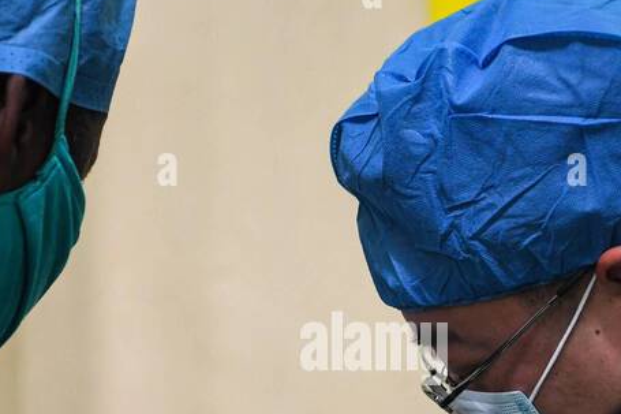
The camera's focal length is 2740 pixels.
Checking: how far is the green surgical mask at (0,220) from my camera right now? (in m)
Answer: 1.44 m
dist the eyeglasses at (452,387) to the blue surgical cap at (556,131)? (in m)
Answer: 0.19 m
